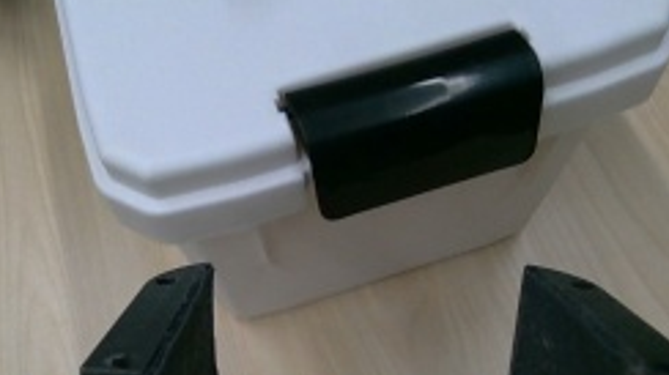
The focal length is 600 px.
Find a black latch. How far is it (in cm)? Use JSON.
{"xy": [409, 127], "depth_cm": 15.9}
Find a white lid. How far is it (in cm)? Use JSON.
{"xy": [215, 20], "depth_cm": 17.1}
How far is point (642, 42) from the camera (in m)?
0.166
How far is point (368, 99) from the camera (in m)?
0.159
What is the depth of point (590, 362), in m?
0.080
